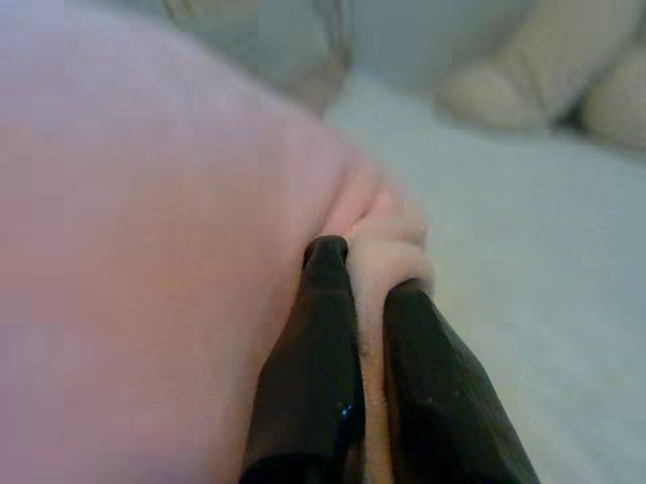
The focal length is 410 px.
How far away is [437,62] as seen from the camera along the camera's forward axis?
921 millimetres

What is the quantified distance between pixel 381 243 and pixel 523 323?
0.379 m

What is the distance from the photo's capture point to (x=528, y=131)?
80.2cm

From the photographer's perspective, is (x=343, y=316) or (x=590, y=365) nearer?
(x=343, y=316)

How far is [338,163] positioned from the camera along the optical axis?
12.5 cm

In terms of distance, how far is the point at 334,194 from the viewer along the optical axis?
121 mm

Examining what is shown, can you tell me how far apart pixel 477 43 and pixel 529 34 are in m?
0.101

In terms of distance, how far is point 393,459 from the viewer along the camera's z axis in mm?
61

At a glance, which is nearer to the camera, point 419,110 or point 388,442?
point 388,442

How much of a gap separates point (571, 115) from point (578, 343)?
1.980ft

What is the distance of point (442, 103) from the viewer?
3.159ft

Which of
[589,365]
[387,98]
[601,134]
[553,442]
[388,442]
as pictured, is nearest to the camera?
[388,442]

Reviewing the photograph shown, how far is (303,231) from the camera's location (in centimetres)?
11.6

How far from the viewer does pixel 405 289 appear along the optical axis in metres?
0.075

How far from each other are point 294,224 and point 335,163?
0.024 m

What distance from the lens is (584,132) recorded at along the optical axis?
82.0cm

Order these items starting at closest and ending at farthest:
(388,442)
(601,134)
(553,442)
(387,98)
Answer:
(388,442), (553,442), (601,134), (387,98)

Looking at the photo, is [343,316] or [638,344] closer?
[343,316]

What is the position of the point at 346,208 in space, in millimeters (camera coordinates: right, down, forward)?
(7, -9, 118)

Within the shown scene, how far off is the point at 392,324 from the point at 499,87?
986mm

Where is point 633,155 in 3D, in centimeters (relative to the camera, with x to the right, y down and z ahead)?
(62.9, -16.8, 81.9)

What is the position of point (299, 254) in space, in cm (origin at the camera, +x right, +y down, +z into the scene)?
(-0.6, 0.4, 11.3)

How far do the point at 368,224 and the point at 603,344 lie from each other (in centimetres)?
42.3
